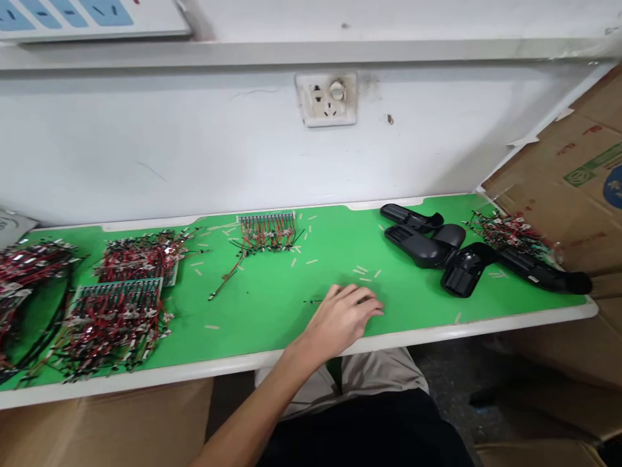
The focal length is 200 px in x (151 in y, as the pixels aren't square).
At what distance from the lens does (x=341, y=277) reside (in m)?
0.380

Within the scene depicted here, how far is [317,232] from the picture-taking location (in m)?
0.457

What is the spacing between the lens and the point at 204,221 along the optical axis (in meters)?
0.518

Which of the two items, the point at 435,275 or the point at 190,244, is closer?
the point at 435,275

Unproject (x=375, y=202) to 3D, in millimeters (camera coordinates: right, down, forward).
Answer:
(160, -102, 485)

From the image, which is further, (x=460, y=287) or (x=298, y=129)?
(x=298, y=129)

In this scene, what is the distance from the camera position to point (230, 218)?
20.12 inches

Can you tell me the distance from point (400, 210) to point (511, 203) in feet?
0.867

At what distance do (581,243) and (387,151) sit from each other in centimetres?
41.9

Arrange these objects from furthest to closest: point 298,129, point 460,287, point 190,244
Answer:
1. point 190,244
2. point 298,129
3. point 460,287

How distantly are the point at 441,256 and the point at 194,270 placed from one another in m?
0.473

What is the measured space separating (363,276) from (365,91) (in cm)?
39.8

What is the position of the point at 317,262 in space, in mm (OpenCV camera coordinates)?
(15, 76, 408)

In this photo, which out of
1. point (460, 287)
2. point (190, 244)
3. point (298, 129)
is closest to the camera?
point (460, 287)

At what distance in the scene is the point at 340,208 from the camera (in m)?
0.494

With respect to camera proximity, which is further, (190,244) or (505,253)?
(190,244)

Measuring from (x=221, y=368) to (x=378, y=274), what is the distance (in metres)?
0.292

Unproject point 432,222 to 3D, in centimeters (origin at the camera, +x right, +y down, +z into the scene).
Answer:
(26.5, -3.3, 40.7)

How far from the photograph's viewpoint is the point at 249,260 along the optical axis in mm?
431

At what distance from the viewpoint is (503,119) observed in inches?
12.71

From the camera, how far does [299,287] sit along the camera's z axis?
0.382m

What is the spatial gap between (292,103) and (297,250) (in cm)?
32.4

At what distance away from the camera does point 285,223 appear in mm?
476
